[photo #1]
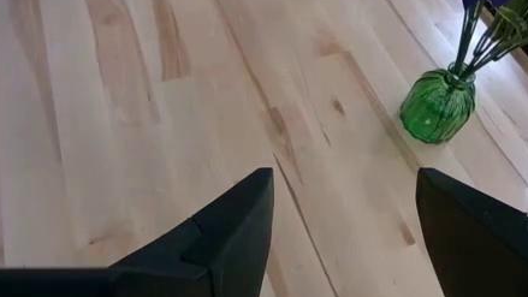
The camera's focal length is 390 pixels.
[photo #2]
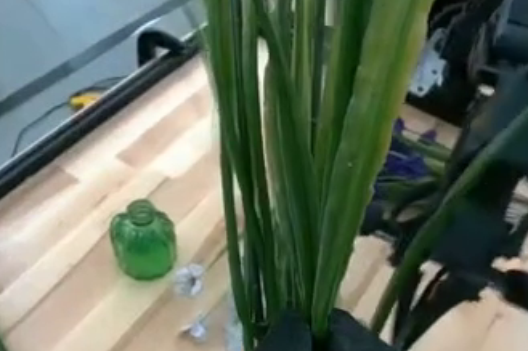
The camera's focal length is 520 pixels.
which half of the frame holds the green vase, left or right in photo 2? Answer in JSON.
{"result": "left"}
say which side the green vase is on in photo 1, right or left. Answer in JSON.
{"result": "right"}
